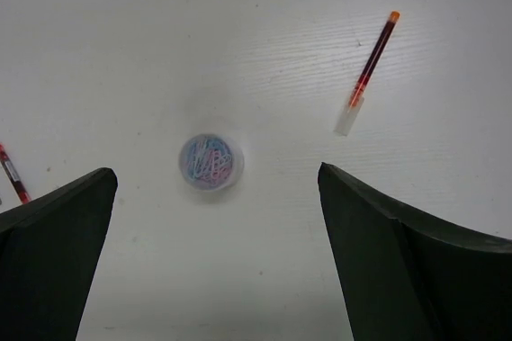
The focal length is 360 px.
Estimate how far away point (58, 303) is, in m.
0.100
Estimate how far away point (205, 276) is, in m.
0.391
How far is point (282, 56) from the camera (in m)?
0.400
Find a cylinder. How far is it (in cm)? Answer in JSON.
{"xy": [216, 169], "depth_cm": 35.1}
